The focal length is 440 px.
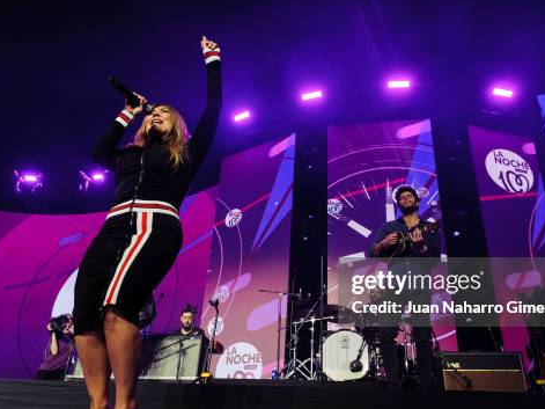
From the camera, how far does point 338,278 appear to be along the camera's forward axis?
20.9 feet

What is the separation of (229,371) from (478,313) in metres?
3.49

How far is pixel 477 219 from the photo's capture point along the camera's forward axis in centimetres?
649

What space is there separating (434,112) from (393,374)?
520 centimetres

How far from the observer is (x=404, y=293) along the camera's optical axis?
12.1 feet

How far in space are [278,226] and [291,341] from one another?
5.77 ft

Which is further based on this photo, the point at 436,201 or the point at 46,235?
the point at 46,235

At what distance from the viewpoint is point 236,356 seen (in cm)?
632

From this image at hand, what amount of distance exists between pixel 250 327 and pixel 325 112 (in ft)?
12.8

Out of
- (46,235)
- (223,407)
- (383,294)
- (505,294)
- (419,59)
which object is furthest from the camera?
(46,235)

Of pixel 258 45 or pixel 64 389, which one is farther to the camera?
pixel 258 45

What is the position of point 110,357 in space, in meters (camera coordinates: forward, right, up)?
(1.56, -0.58, -0.54)

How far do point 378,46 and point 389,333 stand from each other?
4.63 metres

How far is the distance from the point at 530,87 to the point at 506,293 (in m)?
3.62

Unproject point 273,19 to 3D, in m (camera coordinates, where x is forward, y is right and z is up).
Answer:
(6.06, 0.02, 2.51)

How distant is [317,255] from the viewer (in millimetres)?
6783

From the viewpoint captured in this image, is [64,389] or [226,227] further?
[226,227]

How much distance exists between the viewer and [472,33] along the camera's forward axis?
634 cm

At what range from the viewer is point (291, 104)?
785 centimetres

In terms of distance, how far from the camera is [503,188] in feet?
21.5

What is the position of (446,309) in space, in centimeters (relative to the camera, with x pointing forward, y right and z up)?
(583, 230, -140)

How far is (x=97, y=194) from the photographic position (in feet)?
30.8

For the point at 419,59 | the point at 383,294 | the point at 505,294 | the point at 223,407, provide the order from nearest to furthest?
the point at 223,407 → the point at 383,294 → the point at 505,294 → the point at 419,59
